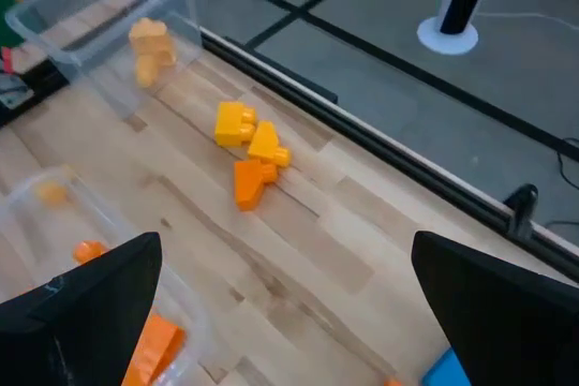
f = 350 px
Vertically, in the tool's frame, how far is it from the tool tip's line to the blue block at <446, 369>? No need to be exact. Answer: down 9 inches
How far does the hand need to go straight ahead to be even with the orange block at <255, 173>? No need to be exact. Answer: 14 inches
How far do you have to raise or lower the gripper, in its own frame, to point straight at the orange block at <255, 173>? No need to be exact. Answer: down 4 inches
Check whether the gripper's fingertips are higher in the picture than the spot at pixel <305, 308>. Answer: yes
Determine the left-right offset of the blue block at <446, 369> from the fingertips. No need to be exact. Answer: right 7 inches
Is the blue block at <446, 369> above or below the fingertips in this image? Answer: below
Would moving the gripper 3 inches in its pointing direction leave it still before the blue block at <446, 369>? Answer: yes
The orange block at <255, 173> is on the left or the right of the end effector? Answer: left
